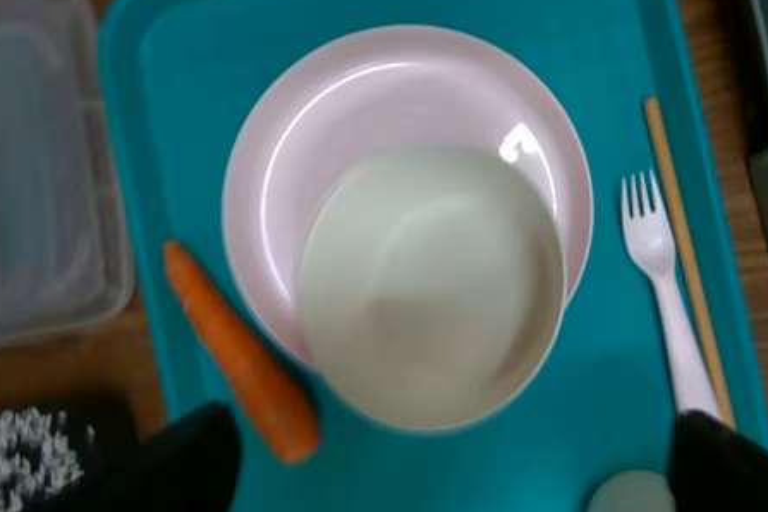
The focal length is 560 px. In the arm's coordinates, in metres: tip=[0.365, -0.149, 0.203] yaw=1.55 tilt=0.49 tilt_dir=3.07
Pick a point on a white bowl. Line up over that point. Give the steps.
White bowl: pixel (433, 272)
Going straight down, the gripper lands at: (443, 316)
Gap right in the picture ~ -0.005 m
Gap up in the picture ~ 0.021 m
Picture right, in the arm's axes = (cos(yaw), sin(yaw)) = (cos(1.55), sin(1.55)) = (0.021, 1.000)
Picture up, in the arm's axes = (-sin(yaw), cos(yaw)) = (-1.000, 0.021)
Move = gap right * picture right + gap up * picture up = -0.005 * (0.021, 1.000) + 0.021 * (-1.000, 0.021) = (-0.021, -0.005) m
Target = tip + move = (0.365, -0.149) + (-0.021, -0.005) = (0.344, -0.154) m
Length of the move = sqrt((-0.021)**2 + (-0.005)**2) = 0.022 m
Lined up before moving (within 0.02 m)? 0.022 >= 0.02, so no
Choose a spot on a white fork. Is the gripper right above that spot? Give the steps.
White fork: pixel (648, 232)
Going straight down, the gripper lands at: (443, 316)
Gap right in the picture ~ 0.109 m
Gap up in the picture ~ 0.042 m
Picture right, in the arm's axes = (cos(yaw), sin(yaw)) = (cos(1.55), sin(1.55)) = (0.021, 1.000)
Picture up, in the arm's axes = (-sin(yaw), cos(yaw)) = (-1.000, 0.021)
Move = gap right * picture right + gap up * picture up = 0.109 * (0.021, 1.000) + 0.042 * (-1.000, 0.021) = (-0.040, 0.110) m
Target = tip + move = (0.365, -0.149) + (-0.040, 0.110) = (0.325, -0.039) m
Length of the move = sqrt((-0.040)**2 + 0.110**2) = 0.117 m
Lined up (within 0.02 m)? 0.117 >= 0.02, so no
